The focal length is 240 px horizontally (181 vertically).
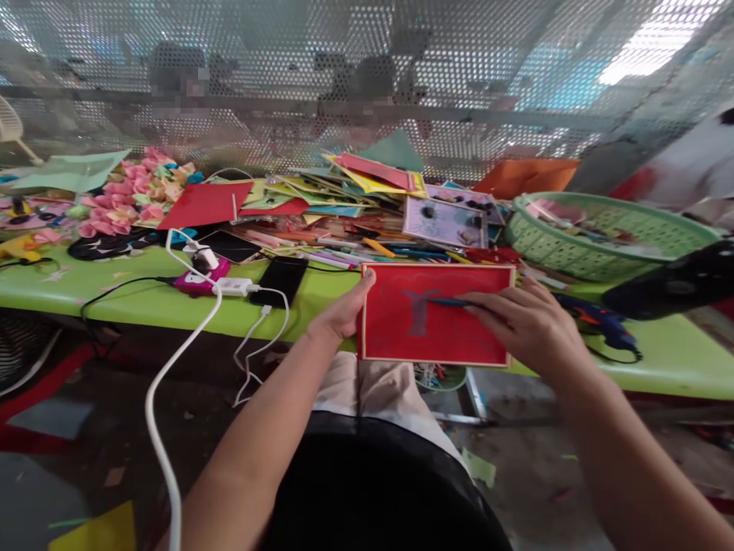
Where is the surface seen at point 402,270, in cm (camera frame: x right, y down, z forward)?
(4.6, -0.9, 35.9)

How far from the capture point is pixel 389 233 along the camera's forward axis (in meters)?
0.569

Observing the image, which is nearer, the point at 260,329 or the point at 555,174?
the point at 260,329

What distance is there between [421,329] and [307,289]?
19.7cm

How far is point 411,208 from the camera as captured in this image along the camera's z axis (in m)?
0.558

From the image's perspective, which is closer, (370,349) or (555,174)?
(370,349)

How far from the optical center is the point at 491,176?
0.705 metres

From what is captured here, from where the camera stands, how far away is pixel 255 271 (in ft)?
1.400

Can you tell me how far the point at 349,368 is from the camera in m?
0.591

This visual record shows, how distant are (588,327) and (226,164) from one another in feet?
3.191

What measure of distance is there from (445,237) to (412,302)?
27.7cm

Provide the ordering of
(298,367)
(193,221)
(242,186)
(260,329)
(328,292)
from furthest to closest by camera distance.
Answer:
(242,186), (193,221), (328,292), (260,329), (298,367)

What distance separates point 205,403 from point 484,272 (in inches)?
45.72

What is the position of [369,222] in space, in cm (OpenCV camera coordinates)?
(0.2, -16.4, 57.7)

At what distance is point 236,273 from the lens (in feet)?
1.360

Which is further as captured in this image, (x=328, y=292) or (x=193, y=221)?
(x=193, y=221)

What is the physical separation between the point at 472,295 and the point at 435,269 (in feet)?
0.207

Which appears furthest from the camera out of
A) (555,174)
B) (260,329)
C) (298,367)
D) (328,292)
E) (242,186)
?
(555,174)

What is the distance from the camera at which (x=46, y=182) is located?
0.483m

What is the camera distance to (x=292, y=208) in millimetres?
482

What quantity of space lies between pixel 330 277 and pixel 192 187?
52.5cm

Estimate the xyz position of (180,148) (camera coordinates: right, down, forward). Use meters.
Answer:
(-0.554, -0.506, 0.619)

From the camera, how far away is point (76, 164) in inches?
21.03
